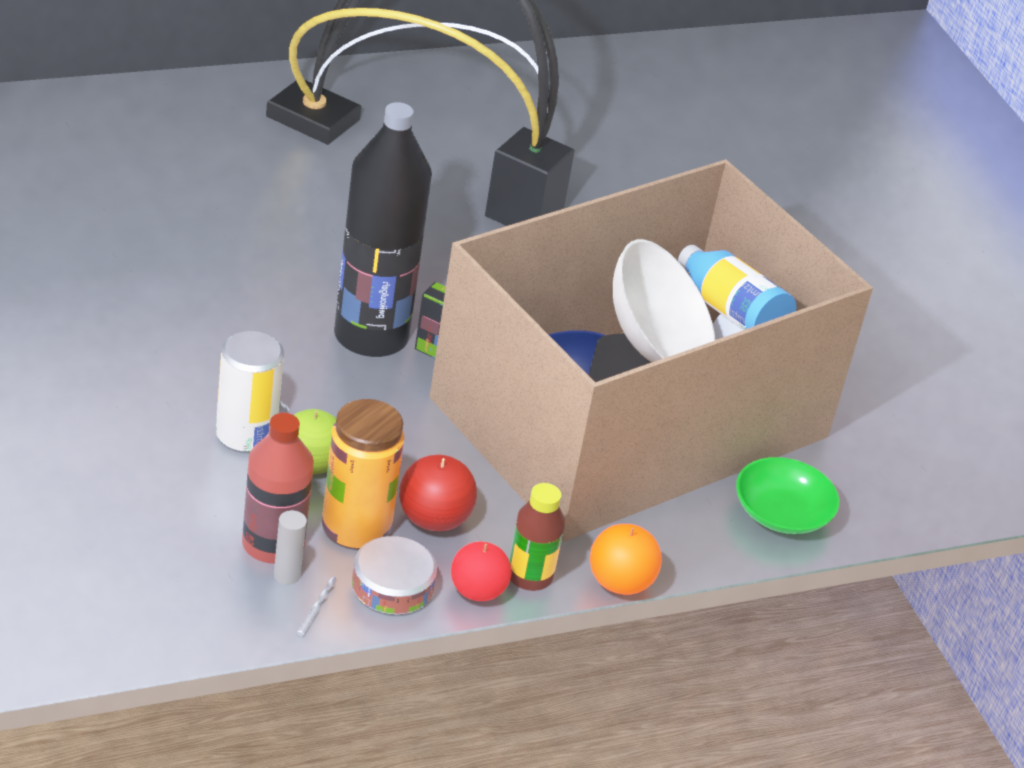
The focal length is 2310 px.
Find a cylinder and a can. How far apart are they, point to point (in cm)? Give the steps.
Cylinder: at (289, 547), depth: about 232.3 cm
Can: at (394, 575), depth: about 234.0 cm
Offset across the image: about 10.9 cm
Depth offset = 234.0 - 232.3 = 1.7 cm
Total distance = sqrt(offset across the image^2 + depth offset^2) = sqrt(10.9^2 + 1.7^2) = 11.0 cm
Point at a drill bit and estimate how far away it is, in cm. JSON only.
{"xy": [315, 608], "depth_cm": 232.8}
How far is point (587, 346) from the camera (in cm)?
261.3
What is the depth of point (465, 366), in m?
2.521
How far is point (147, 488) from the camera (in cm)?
243.7
